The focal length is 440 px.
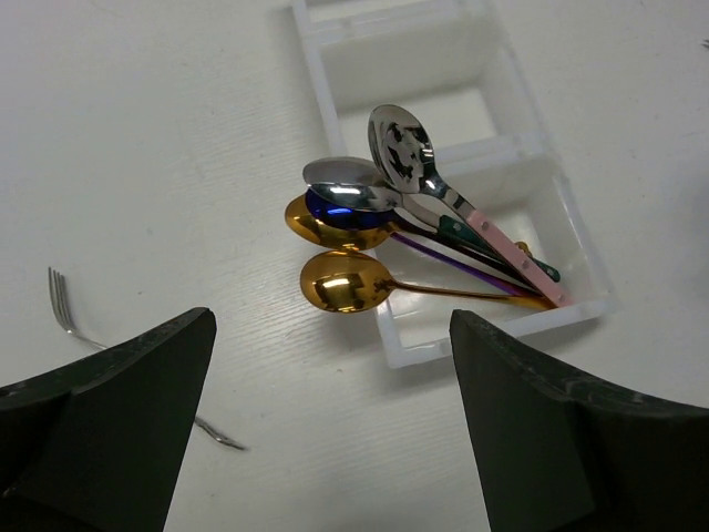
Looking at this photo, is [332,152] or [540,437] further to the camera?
[332,152]

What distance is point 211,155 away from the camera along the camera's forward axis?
14.75 inches

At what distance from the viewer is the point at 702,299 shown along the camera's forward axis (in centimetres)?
34.3

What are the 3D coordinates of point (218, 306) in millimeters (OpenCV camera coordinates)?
(-100, 28, 340)

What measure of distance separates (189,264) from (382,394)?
18.2cm

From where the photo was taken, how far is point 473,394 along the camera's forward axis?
12.5 cm

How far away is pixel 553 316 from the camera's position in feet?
0.855

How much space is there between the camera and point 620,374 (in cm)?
32.7

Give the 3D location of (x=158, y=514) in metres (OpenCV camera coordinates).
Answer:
(-0.048, 0.062, 0.110)

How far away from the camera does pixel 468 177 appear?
0.294 metres

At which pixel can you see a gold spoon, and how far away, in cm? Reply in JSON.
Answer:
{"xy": [346, 286], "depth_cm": 25.4}

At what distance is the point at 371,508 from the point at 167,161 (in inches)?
12.59

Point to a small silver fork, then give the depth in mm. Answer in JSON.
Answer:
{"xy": [67, 316], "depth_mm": 337}

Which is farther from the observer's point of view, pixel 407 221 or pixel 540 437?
pixel 407 221

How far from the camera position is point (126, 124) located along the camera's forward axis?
382 millimetres

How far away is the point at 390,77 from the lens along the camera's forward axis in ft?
1.181

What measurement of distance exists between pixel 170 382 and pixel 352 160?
19.4 centimetres

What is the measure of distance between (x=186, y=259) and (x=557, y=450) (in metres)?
0.323

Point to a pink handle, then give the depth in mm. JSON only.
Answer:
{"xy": [401, 150], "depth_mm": 253}

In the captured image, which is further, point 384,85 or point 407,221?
point 384,85
